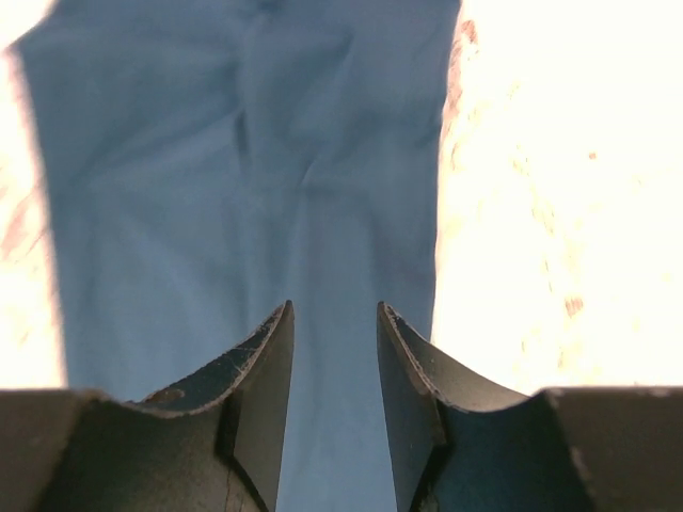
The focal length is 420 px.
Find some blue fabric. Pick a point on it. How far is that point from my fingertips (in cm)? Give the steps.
Where the fingertips would meet: pixel (334, 315), depth ≈ 14.9 cm
Blue fabric: pixel (240, 146), depth ≈ 24.4 cm
Forward = object depth - fingertip depth = 24.4 - 14.9 = 9.5 cm
Right of the fingertips ≈ -5.6 cm
Down from the fingertips ≈ -8.5 cm
Straight-line distance = sqrt(forward^2 + right^2 + down^2) = sqrt(9.5^2 + (-5.6)^2 + (-8.5)^2) = 13.9 cm
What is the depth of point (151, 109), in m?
0.248
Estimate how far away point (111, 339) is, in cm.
27.0
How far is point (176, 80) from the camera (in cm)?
24.4
